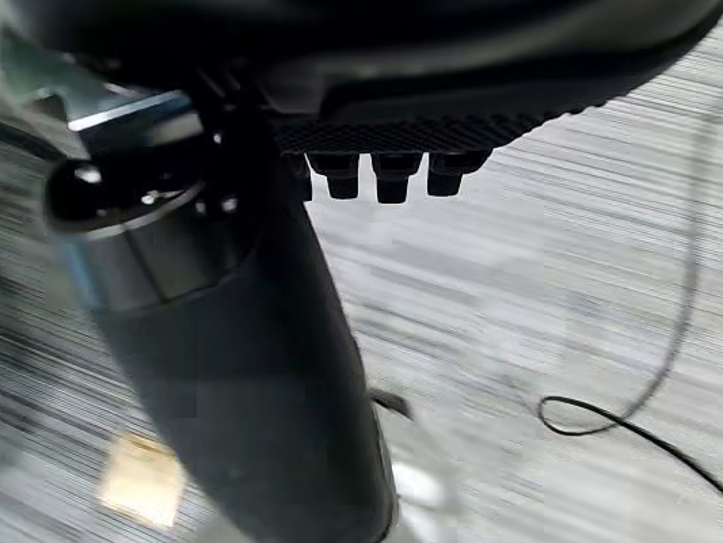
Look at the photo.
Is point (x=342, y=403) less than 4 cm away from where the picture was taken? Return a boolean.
false
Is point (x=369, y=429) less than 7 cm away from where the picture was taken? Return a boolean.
false
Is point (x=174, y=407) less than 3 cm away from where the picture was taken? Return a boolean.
false
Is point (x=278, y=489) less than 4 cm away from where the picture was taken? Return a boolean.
false
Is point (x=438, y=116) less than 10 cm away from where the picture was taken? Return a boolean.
true
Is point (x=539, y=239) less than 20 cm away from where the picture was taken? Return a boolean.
false
